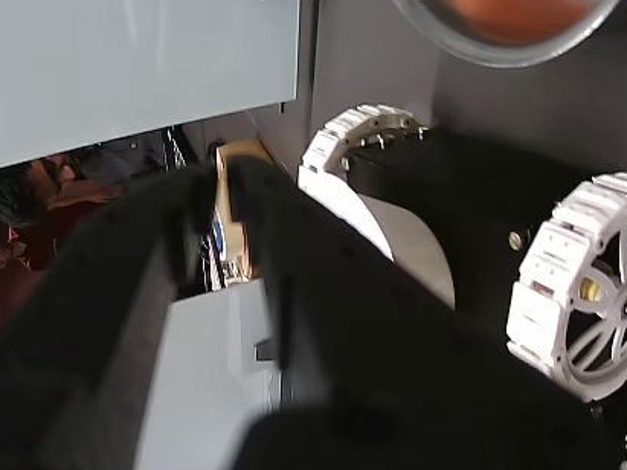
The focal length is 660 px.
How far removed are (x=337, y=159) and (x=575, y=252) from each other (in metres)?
0.219

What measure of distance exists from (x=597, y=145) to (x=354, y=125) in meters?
0.169

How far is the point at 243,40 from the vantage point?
594 millimetres

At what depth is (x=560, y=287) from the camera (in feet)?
0.806

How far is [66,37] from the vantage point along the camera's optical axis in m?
0.518

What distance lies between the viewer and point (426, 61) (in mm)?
466

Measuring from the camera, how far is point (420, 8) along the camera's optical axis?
0.298 meters

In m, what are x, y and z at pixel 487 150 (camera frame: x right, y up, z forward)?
(0.111, 0.053, 0.405)

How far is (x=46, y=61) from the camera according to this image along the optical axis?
524 millimetres

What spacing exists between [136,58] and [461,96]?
0.295 metres

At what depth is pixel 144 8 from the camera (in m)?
0.531

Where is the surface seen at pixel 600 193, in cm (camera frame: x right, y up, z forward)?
(12.3, 1.7, 25.7)

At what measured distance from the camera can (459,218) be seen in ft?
1.123

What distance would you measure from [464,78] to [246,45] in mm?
248

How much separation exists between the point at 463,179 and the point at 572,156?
2.70 inches

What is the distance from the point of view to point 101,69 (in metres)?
0.554

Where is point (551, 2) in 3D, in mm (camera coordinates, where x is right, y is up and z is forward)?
(126, 120, 306)
